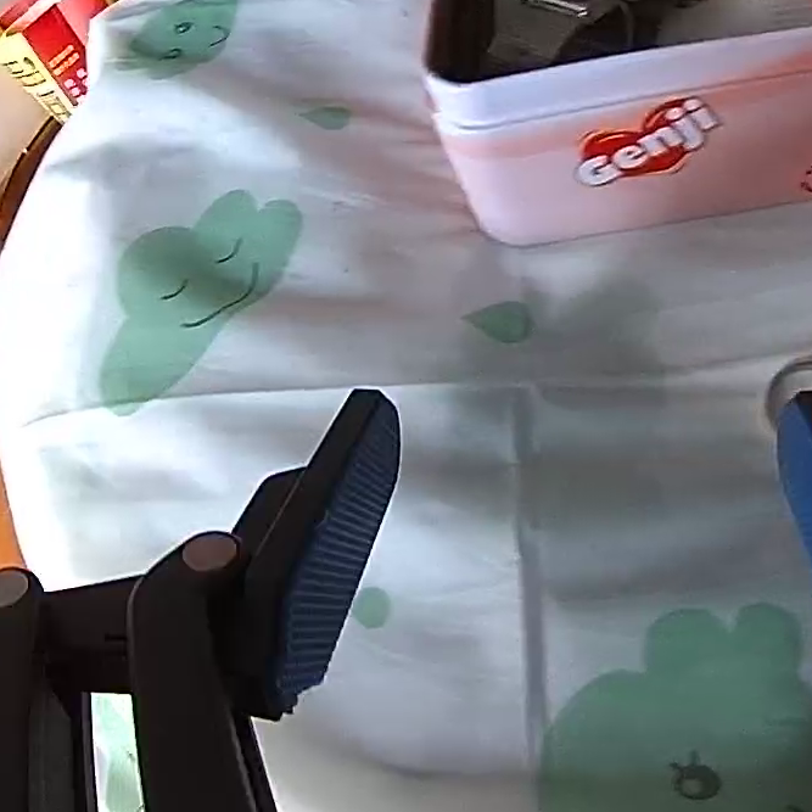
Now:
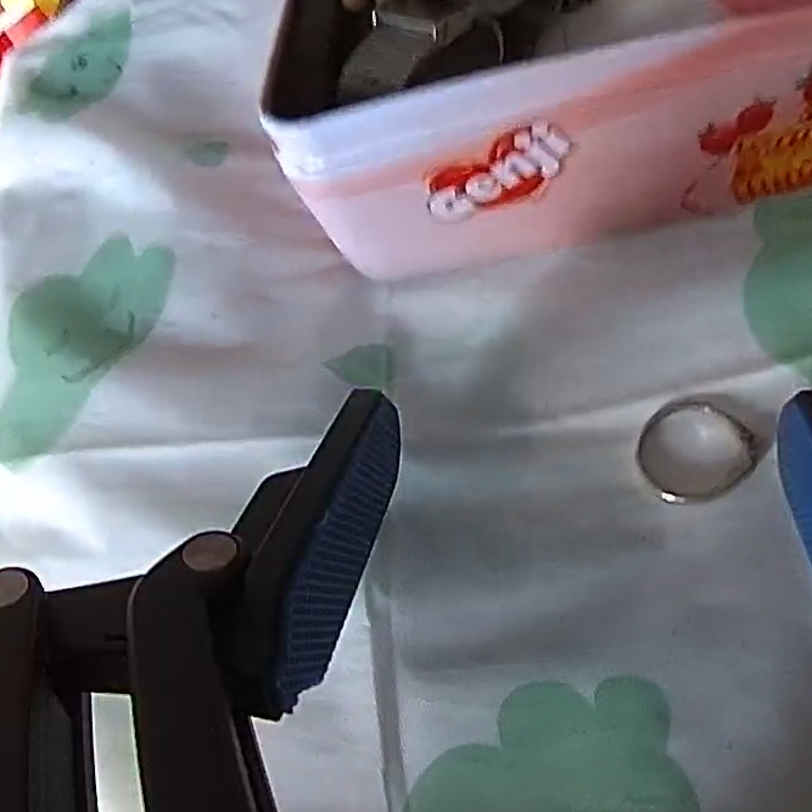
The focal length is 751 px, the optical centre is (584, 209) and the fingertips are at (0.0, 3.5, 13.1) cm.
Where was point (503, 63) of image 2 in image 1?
[643, 45]
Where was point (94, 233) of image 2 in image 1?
[209, 187]
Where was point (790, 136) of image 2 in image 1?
out of view
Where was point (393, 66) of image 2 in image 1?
[545, 39]
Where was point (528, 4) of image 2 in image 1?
out of view
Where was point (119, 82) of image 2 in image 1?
[226, 46]
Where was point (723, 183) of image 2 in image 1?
out of view
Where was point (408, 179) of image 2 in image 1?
[564, 144]
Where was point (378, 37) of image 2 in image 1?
[529, 12]
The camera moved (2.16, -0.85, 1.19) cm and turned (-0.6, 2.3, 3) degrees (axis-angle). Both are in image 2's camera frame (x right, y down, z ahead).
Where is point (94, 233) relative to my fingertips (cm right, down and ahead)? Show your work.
In image 1: (209, 187)
Lens distortion: too large to triangulate
Depth by eye: about 16.8 cm
Right of the camera: about -13.0 cm
Down from the camera: about 0.6 cm
Offset = (right, down, depth) - fingertips = (-13.0, 0.6, 16.8) - (0.0, 3.5, 13.1) = (-13.0, -2.9, 3.7) cm
Would closing now pinch that exact spot? no
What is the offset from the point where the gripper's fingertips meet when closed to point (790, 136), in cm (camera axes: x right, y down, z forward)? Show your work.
In image 1: out of view, so can't triangulate
Depth by eye: about 14.2 cm
Right of the camera = (x - centre x) * depth / focal length = (790 - 584) * 14.2 / 751 = 3.9 cm
Down from the camera = (y - centre y) * depth / focal length = (136 - 209) * 14.2 / 751 = -1.4 cm
Offset = (right, down, depth) - fingertips = (3.9, -1.4, 14.2) - (0.0, 3.5, 13.1) = (3.9, -4.9, 1.1) cm
Would closing now pinch that exact spot? no
